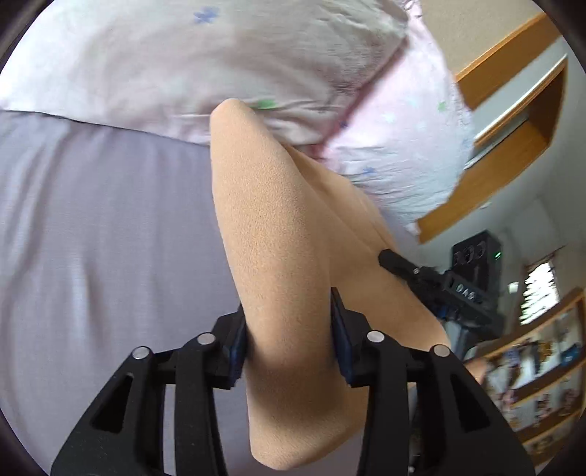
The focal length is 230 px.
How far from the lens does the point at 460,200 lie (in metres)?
1.34

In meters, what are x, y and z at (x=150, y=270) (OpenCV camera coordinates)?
(-0.093, 0.019, 0.128)

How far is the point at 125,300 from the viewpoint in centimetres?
10.8

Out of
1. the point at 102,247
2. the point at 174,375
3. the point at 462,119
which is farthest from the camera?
the point at 462,119

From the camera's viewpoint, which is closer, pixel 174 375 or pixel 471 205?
pixel 174 375

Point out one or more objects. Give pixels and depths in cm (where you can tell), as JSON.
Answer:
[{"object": "folded tan garment", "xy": [278, 264], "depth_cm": 9.9}, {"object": "wooden headboard", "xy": [513, 121]}, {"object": "lilac bed sheet", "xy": [92, 238]}, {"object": "flowered pillows", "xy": [205, 62], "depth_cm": 15.1}]

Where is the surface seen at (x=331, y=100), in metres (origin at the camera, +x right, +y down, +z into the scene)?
(0.058, -0.204, 0.281)

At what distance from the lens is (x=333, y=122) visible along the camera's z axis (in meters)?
0.33

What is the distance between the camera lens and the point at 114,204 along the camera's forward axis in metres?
0.13

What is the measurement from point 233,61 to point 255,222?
18.0cm

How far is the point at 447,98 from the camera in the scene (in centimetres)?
29.5

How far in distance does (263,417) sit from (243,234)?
3.54 inches

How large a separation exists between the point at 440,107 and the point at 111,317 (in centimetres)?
53.5

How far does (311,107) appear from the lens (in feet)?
0.88

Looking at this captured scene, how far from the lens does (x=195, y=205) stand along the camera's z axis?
18.4 centimetres

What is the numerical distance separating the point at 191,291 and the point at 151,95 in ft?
0.61

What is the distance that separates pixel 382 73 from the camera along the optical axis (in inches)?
10.49

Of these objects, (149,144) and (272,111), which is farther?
(272,111)
